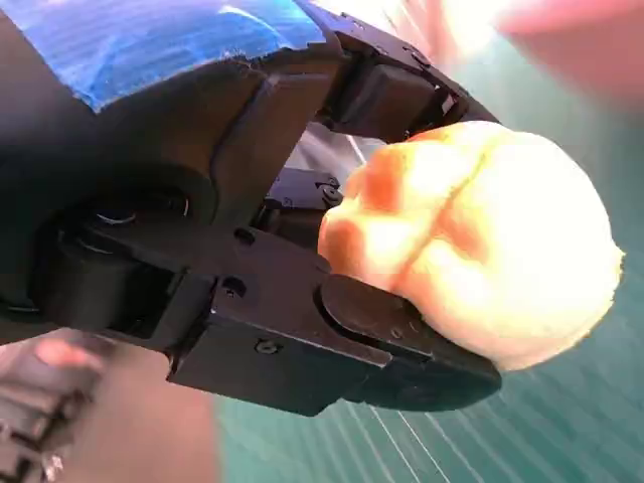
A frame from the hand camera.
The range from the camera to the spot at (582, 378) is 136 millimeters.
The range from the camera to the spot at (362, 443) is 186 millimeters.
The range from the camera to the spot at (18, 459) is 2168 millimeters.
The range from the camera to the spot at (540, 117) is 247 millimeters.
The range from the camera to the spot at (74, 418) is 2513 millimeters.
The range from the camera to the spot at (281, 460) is 217 millimeters.
